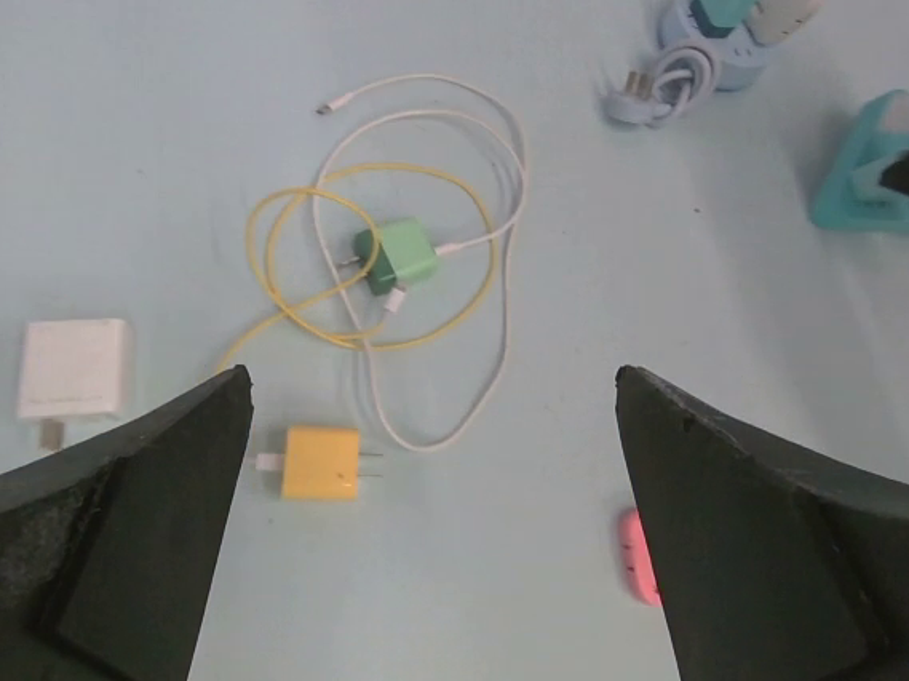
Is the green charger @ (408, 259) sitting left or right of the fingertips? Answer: left
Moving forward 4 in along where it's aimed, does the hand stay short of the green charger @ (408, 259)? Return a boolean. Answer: true
